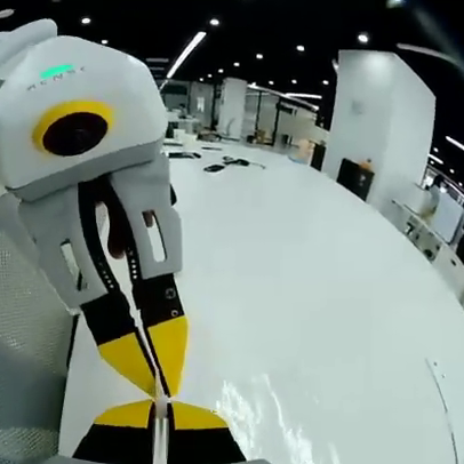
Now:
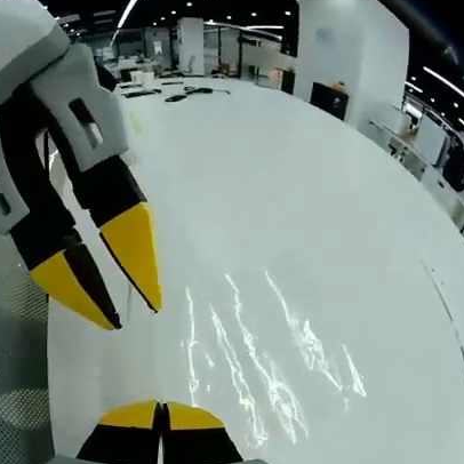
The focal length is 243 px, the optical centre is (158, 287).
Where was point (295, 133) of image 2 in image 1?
[322, 219]
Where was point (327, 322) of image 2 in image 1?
[321, 425]
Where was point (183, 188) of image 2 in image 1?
[210, 274]
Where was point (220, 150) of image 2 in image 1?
[249, 235]
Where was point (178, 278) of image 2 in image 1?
[192, 371]
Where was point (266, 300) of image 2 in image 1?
[269, 401]
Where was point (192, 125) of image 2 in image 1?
[226, 202]
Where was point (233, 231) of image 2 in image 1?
[250, 329]
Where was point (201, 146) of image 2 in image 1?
[232, 229]
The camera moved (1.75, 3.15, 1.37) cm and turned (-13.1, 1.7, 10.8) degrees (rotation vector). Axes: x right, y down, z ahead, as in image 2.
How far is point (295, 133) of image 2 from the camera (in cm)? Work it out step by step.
Match in image 1: (322, 219)
Lens distortion: too large to triangulate
Estimated depth ≈ 50.1 cm
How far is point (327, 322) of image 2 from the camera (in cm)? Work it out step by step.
Match in image 1: (321, 425)
Lens distortion: too large to triangulate
Estimated depth ≈ 19.8 cm
